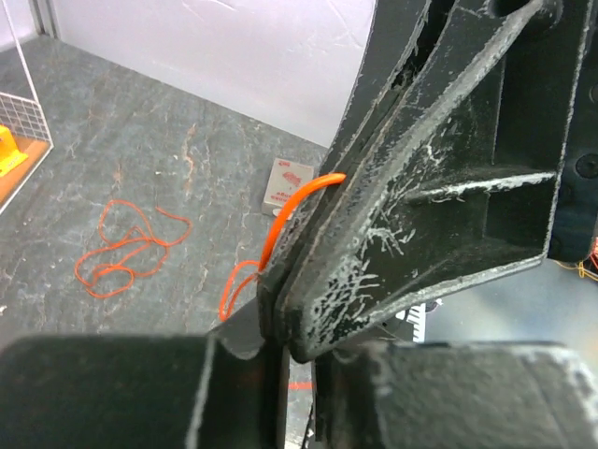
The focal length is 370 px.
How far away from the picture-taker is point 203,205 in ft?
1.809

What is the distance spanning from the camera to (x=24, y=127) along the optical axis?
51.6cm

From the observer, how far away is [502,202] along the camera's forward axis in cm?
10.1

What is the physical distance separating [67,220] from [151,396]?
1.746 feet

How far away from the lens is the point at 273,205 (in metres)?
0.557

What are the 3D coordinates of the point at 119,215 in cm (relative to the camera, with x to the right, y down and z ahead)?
(-25.4, -1.3, 49.9)

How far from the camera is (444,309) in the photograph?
546mm

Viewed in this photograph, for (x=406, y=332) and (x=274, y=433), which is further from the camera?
(x=406, y=332)

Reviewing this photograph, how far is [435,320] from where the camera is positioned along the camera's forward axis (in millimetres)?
529

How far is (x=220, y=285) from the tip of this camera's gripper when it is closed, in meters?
0.347

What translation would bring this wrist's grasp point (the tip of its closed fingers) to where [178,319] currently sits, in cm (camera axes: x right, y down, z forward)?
(-14.6, 9.1, 28.2)

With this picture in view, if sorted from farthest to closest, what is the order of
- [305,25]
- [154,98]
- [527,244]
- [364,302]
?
[154,98]
[305,25]
[527,244]
[364,302]

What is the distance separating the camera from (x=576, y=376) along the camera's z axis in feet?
0.103

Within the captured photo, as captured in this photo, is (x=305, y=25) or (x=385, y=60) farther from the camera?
(x=305, y=25)

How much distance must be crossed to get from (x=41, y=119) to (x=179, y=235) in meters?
0.253

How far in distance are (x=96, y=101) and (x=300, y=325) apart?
2.356ft

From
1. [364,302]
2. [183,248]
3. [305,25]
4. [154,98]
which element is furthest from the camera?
[154,98]

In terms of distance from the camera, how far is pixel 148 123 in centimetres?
63.4

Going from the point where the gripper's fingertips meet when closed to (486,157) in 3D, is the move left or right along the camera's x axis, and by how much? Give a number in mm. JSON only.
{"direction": "right", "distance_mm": 50}

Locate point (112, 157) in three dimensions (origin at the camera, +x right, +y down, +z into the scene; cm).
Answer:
(-29.7, -10.5, 56.3)

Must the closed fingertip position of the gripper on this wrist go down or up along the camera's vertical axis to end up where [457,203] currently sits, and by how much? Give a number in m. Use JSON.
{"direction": "up", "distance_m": 0.025}

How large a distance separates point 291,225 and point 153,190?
525 mm

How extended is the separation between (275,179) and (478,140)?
511 mm

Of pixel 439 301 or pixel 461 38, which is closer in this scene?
pixel 461 38

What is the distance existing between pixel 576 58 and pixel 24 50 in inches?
34.35

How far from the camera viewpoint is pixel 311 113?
2.408 ft

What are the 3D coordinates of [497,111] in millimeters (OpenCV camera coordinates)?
(51, -30, 95)
